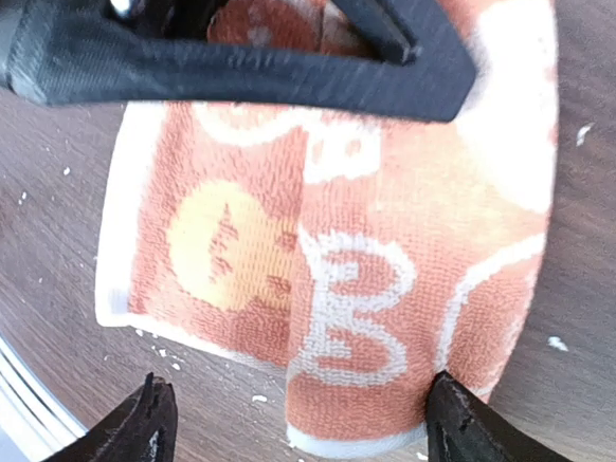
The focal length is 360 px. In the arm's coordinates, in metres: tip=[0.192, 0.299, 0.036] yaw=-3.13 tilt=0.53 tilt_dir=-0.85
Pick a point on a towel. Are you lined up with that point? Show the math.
Towel: at (355, 253)
Where the gripper would land: (299, 398)
Gap right in the image: about 0.017 m
Gap up in the image: about 0.044 m
Image right, in the arm's axes = (cos(yaw), sin(yaw)) = (cos(-3.13), sin(-3.13)) = (-1.000, -0.012)
Image up, in the arm's axes = (-sin(yaw), cos(yaw)) = (0.012, -1.000)
Move = gap right * image right + gap up * image up = 0.017 * (-1.000, -0.012) + 0.044 * (0.012, -1.000) = (-0.016, -0.044) m
Target = tip + move = (0.192, 0.299) + (-0.016, -0.044) = (0.176, 0.255) m
Distance to move = sqrt((-0.016)^2 + (-0.044)^2) = 0.047 m
Lined up (within 0.02 m)? 0.047 >= 0.02, so no
